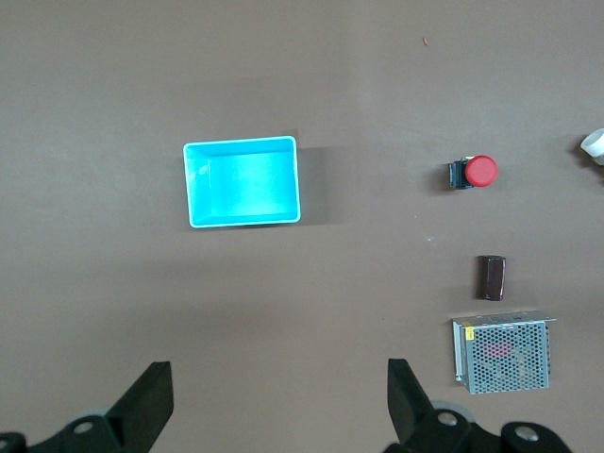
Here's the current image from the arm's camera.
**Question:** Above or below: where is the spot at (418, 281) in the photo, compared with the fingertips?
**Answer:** above

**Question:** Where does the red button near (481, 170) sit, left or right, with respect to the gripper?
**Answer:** right

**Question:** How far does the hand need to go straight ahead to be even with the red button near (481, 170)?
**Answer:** approx. 0.295 m

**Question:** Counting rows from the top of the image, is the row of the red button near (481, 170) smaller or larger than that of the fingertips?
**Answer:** smaller

